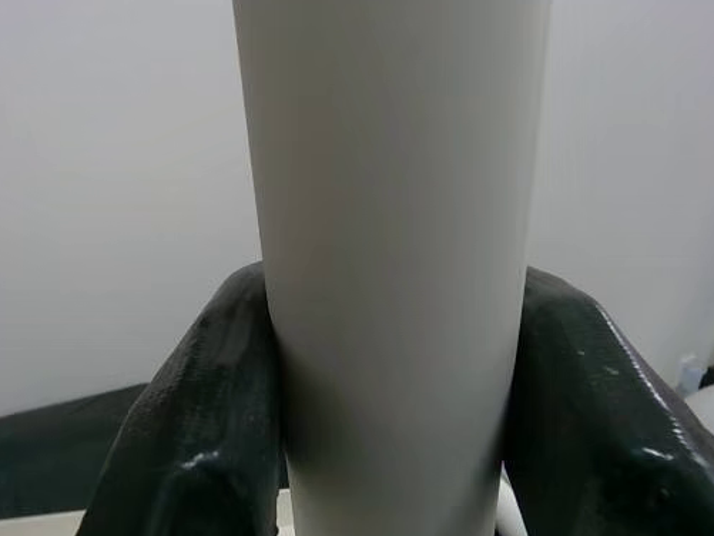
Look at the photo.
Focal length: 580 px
depth reading for the held leg at column 392, row 198: 60 mm.
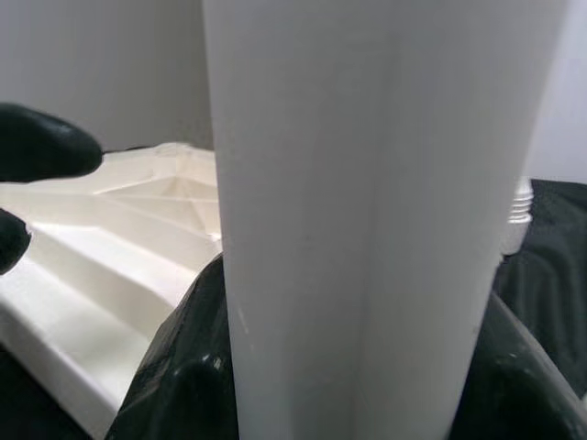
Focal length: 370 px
depth reading for the point at column 91, row 167: 136 mm.
